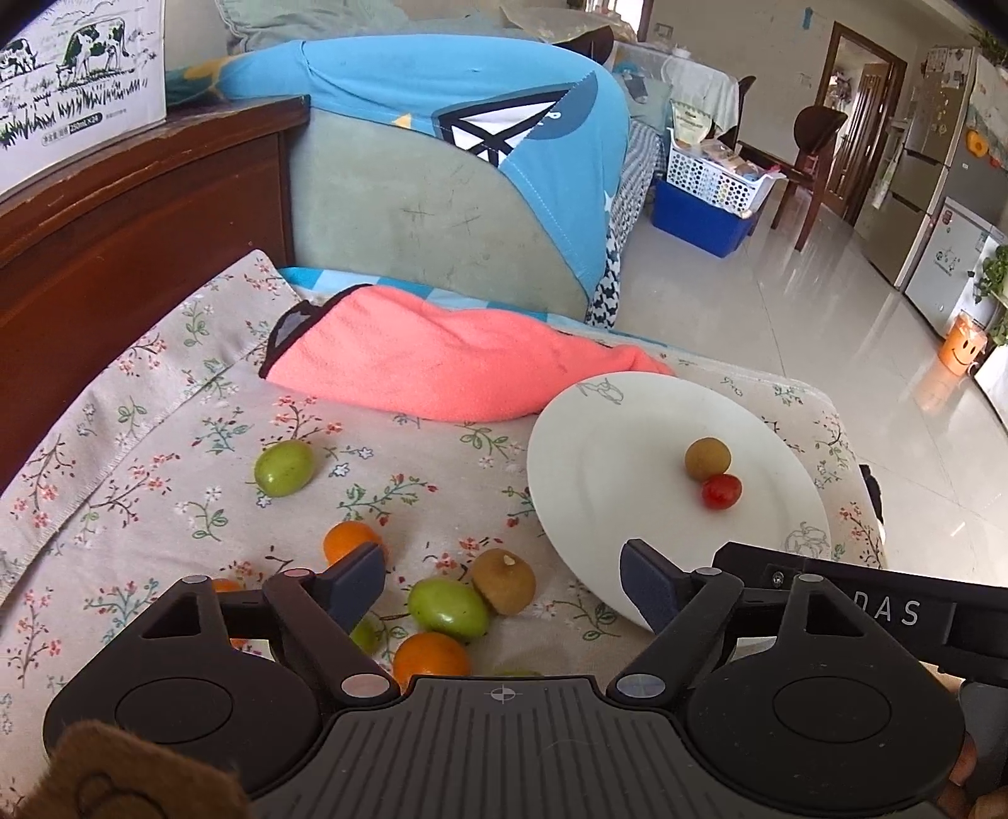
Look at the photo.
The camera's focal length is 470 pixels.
**Which side of the image would the dark wooden headboard at pixel x=211, y=174 move toward on its way to the pink towel at pixel x=379, y=348, the left or the right?**
right

**Horizontal direction for moving the red cherry tomato at pixel x=722, y=490 to the tan round fruit at pixel x=502, y=576? (left/right)**
left

**If the white plate at pixel x=607, y=447 marks the destination, how far should the tan round fruit at pixel x=502, y=576 travel left/right, up/down and forward/back as the camera sees it? Report lengths in centimeters.**
right: 6.5; up: 5.4; forward: 9.3

**Compared with 5.6 centimeters, is the tan round fruit at pixel x=502, y=576 wider?**
No.

**depth check: moving the pink towel at pixel x=379, y=348 to the tan round fruit at pixel x=502, y=576, does it go closer to the camera or farther from it?**
closer

**Answer up or down. In the frame, which way is the dark wooden headboard at pixel x=211, y=174 from the pink towel at pixel x=379, y=348?**
up

